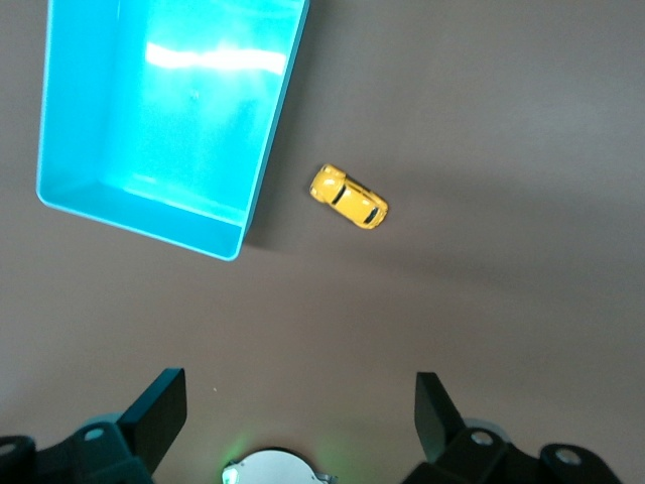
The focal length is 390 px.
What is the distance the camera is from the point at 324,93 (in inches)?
19.17

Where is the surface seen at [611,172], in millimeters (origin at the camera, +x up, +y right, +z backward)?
(95, 371, -503)

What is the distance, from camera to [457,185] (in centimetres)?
51.5

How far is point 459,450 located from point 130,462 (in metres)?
0.08

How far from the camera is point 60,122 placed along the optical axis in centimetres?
43.4

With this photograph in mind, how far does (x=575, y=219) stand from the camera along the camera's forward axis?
0.52 meters

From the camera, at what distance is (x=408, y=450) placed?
2.151 ft

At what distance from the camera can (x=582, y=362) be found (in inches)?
23.25

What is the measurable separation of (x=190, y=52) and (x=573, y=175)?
0.51 metres

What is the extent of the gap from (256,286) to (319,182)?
7.20 inches

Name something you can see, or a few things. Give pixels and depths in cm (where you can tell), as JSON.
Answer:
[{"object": "bin", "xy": [264, 151]}, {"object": "car", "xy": [350, 197], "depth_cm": 49.9}]

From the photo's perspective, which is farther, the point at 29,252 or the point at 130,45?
the point at 29,252

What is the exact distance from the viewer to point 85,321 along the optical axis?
0.60 meters

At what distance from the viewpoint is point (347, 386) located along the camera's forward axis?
619 mm

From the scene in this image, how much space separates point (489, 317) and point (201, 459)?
544 mm

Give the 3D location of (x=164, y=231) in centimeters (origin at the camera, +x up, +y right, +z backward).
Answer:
(1.8, -18.9, -45.9)

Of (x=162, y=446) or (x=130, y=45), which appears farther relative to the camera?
(x=130, y=45)

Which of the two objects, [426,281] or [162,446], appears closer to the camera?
[162,446]
